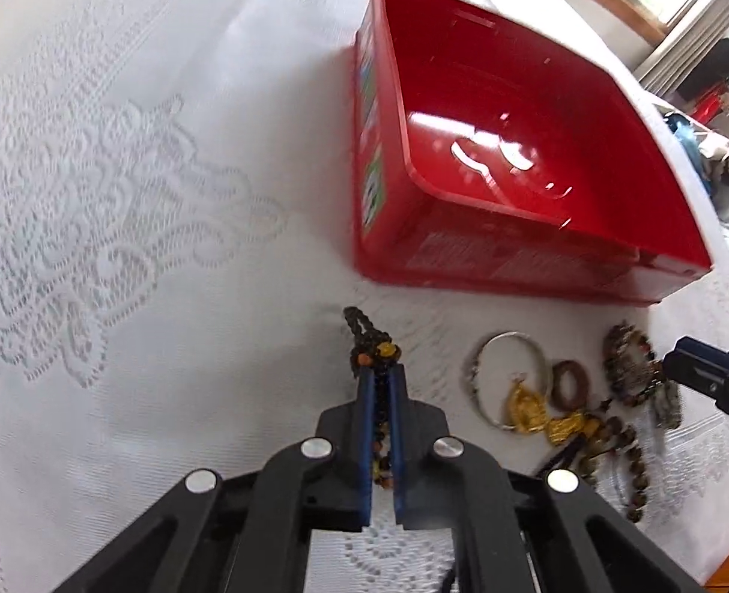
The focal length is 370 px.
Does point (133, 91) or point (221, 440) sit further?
point (133, 91)

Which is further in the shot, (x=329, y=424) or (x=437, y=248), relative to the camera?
(x=437, y=248)

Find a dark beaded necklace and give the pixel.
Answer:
(370, 338)

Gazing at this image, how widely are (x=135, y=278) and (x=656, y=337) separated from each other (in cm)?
34.6

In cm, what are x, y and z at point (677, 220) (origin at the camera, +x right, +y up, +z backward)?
(24.7, 6.0, -21.1)

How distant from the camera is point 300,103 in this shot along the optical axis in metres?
0.211

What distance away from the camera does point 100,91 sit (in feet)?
0.589

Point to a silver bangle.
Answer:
[505, 374]

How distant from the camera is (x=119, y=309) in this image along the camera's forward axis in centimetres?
13.9

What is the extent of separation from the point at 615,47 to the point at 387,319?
2610mm

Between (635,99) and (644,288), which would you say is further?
(635,99)

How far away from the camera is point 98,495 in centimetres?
10.7

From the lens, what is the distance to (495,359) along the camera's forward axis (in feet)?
0.583

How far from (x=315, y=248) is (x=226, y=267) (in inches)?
1.70

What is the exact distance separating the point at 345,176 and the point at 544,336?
0.473 ft

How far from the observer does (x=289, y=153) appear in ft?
0.634

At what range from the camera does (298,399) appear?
0.147 meters

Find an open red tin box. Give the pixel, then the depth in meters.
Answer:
(505, 158), 0.245 meters

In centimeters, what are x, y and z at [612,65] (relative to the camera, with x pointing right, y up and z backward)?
(49.7, 46.9, -51.2)

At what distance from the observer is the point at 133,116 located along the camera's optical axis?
7.02 inches
